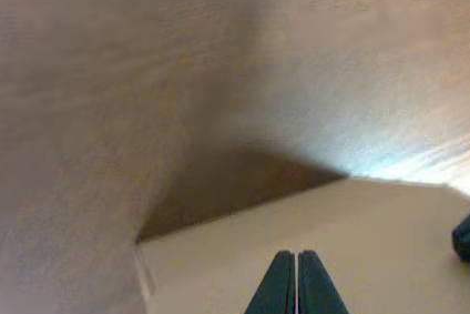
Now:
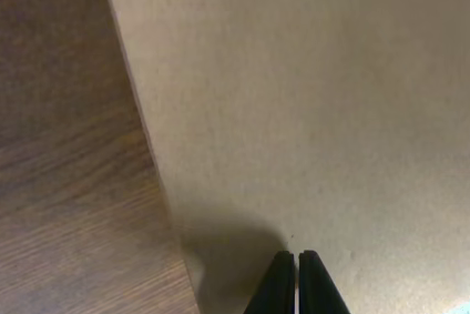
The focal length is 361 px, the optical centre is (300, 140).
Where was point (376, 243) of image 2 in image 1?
out of view
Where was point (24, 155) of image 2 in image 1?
out of view
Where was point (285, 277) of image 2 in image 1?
on the gripper
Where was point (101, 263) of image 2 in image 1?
out of view
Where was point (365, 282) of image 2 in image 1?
out of view
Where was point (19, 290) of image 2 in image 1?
out of view
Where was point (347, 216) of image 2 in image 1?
out of view
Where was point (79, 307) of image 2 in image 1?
out of view
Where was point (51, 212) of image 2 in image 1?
out of view
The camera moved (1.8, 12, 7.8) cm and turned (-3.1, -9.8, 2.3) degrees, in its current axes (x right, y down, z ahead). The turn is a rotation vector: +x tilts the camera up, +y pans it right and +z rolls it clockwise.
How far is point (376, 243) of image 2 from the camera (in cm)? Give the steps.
In image 1: out of view, so can't triangulate
Depth by eye: about 12.2 cm
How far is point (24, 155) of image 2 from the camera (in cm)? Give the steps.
In image 1: out of view, so can't triangulate
Depth by eye: about 17.3 cm
